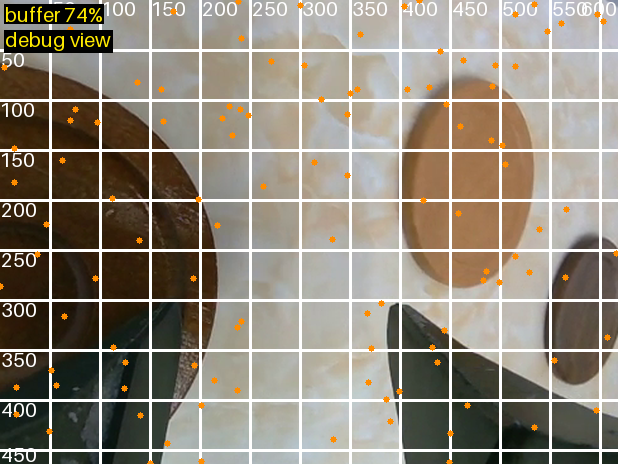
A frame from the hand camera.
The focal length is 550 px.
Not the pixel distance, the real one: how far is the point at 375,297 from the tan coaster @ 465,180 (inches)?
2.6 inches
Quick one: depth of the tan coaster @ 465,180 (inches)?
9.4 inches
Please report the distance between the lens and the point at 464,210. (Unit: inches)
9.5 inches
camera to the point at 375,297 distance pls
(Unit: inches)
8.6 inches
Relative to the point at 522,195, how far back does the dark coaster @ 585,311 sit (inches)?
2.4 inches
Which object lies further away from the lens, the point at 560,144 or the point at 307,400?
the point at 560,144
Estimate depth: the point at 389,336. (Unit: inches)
5.7 inches
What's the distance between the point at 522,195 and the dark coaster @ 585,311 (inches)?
4.3 inches
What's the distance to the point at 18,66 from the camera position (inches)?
4.8 inches
